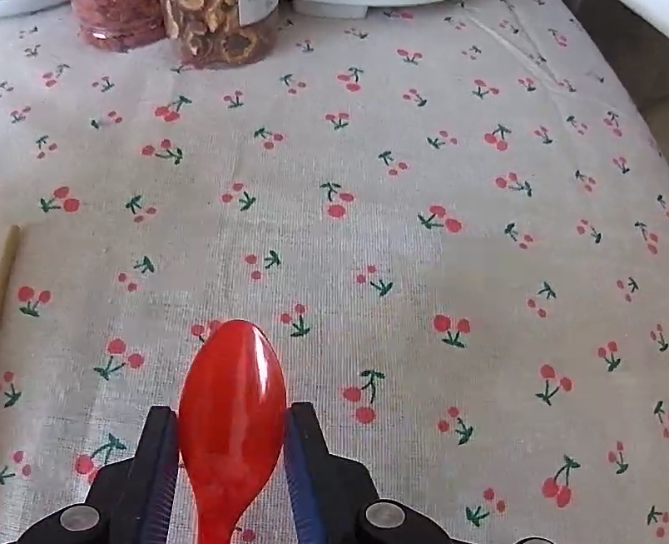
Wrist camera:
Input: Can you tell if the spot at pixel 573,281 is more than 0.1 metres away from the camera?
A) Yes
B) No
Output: A)
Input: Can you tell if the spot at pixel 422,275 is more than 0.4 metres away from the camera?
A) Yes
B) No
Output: B)
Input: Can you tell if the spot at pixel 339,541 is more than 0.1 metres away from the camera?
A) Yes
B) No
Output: B)
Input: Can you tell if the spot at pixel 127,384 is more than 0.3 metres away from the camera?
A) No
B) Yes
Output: A)
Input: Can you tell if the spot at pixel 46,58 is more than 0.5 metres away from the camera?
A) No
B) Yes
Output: A)
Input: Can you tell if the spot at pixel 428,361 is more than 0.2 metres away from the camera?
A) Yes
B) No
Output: B)
